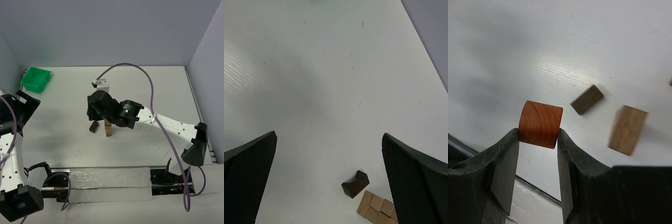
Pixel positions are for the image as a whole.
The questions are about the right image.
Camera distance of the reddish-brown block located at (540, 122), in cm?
Roughly 14.5 centimeters.

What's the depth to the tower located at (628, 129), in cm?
Roughly 23.1 centimeters.

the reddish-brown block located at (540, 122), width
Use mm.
Roughly 32 millimeters.

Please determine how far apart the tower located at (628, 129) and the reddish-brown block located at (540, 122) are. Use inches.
Roughly 5.5 inches.

